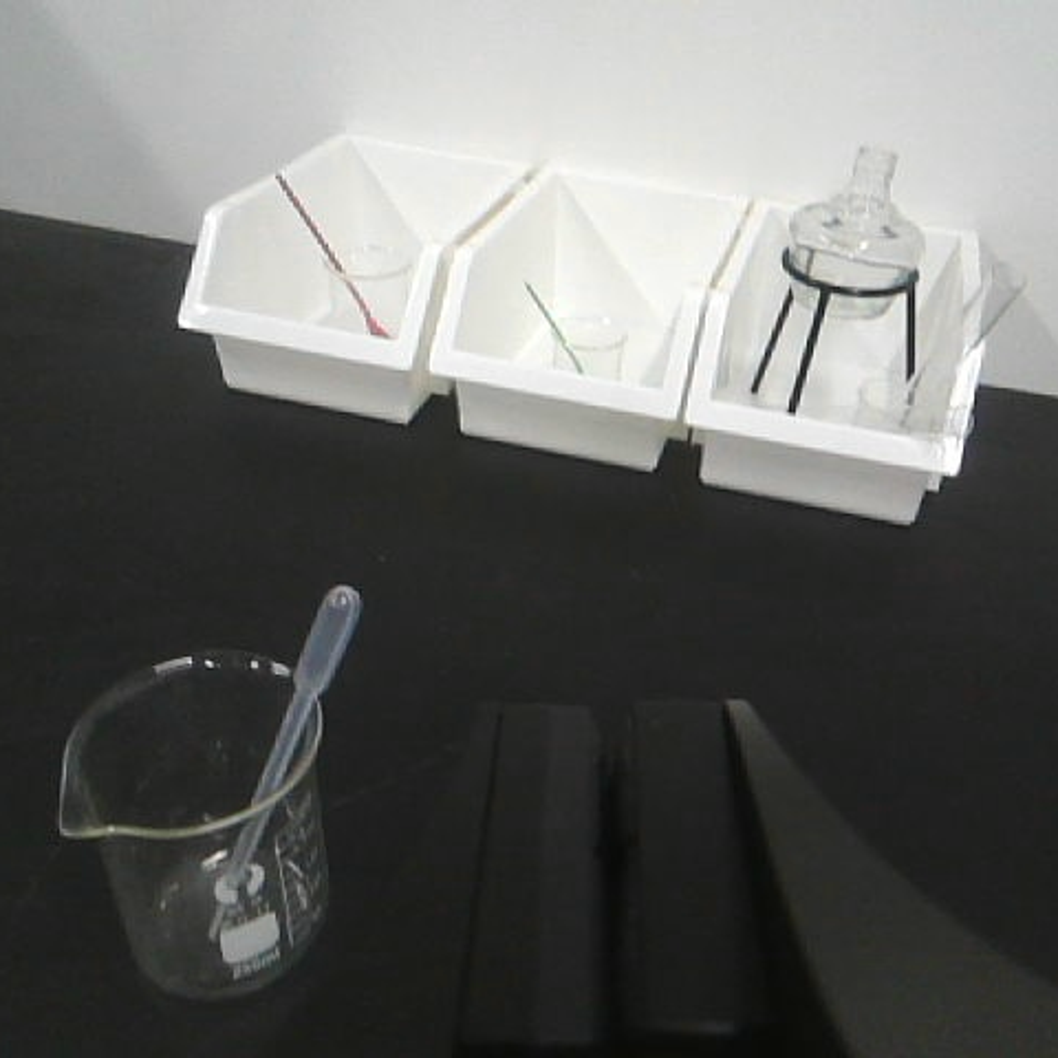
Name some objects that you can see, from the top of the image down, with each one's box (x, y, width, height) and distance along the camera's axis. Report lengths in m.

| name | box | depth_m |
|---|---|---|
| white plastic bin | [179, 134, 348, 289] | 0.706 |
| clear glass flask | [789, 145, 135, 175] | 0.613 |
| white plastic bin | [430, 168, 317, 301] | 0.801 |
| white plastic bin | [685, 203, 298, 322] | 0.599 |
| glass beaker | [326, 242, 86, 95] | 0.721 |
| glass beaker | [551, 315, 75, 66] | 0.673 |
| glass beaker | [57, 650, 271, 348] | 0.381 |

